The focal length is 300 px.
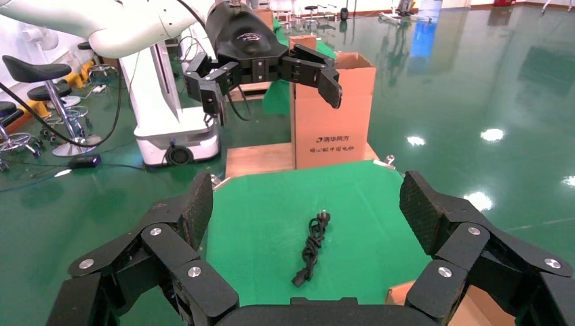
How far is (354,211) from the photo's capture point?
2.508 ft

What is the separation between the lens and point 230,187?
2.842 feet

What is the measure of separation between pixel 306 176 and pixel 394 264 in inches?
14.20

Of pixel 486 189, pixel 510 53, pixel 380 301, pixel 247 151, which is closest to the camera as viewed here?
pixel 380 301

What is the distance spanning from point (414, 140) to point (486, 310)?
1.647 metres

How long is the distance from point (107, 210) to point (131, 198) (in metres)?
0.148

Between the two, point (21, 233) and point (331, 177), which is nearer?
point (331, 177)

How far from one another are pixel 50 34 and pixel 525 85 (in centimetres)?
495.0

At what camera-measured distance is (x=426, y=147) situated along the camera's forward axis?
1.952 metres

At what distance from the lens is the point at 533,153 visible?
1836 millimetres

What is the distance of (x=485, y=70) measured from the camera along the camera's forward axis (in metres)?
3.053

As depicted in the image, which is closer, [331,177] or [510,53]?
[331,177]

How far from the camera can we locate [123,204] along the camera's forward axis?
72.49 inches

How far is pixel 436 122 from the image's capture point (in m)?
2.214

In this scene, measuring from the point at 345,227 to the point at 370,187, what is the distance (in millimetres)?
174

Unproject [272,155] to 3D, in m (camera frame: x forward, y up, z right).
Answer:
(2.099, 0.074, -0.122)

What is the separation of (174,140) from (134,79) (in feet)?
1.500

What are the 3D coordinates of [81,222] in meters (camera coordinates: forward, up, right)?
(1.729, -0.331, -1.230)

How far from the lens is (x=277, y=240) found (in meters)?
0.695

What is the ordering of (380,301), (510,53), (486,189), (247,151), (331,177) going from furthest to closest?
(510,53) → (247,151) → (486,189) → (331,177) → (380,301)

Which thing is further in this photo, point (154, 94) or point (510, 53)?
point (510, 53)

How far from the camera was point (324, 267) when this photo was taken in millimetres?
633

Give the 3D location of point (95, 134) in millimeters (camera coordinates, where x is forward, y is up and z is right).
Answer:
(2541, 273, -1676)
